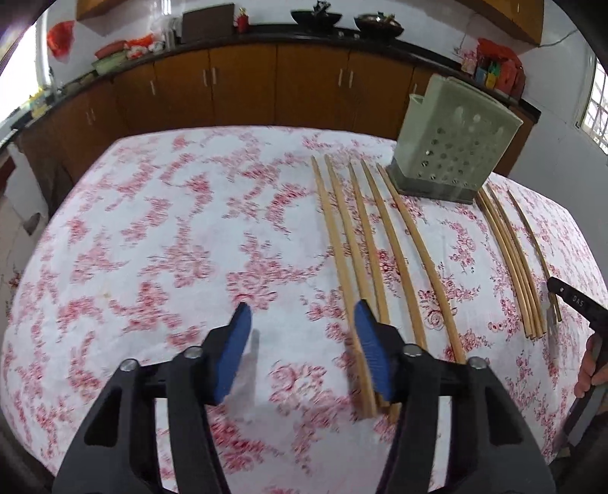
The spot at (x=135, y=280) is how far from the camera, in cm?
16 centimetres
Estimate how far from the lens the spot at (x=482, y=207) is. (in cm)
26 centimetres
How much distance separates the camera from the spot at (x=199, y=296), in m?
0.16 metres
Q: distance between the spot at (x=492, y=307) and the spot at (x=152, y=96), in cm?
175 centimetres
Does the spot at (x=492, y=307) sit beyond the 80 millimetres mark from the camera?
yes
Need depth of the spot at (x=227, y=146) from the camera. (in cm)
28 centimetres
